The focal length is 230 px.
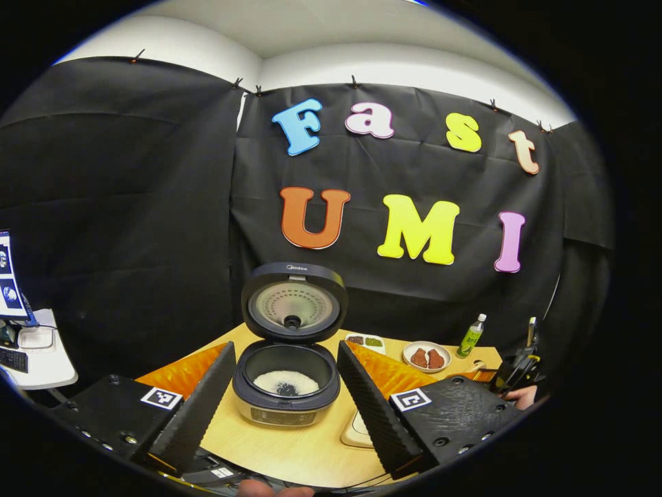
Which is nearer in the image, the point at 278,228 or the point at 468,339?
the point at 468,339

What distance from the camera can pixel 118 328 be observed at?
0.493 metres

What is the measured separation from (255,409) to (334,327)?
10.06 inches

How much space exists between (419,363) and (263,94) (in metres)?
1.578

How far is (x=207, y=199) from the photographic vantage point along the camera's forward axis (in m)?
0.847

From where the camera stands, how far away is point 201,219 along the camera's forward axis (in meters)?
0.835

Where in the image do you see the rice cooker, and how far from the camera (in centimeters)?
(284, 400), 28.7 centimeters

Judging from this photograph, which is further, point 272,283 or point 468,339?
point 468,339

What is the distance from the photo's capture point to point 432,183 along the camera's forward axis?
2.686 feet

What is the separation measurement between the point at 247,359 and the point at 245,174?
91.8 centimetres

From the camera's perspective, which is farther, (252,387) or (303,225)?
(303,225)

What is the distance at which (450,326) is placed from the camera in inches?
32.85

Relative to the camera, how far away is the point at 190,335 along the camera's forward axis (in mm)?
814

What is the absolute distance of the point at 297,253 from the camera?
0.965 metres

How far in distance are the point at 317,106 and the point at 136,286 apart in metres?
1.222

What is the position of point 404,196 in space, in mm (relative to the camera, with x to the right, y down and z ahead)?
(307, -240, 851)

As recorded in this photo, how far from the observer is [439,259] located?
84.3 centimetres

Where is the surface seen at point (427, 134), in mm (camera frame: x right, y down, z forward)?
(448, -556, 784)
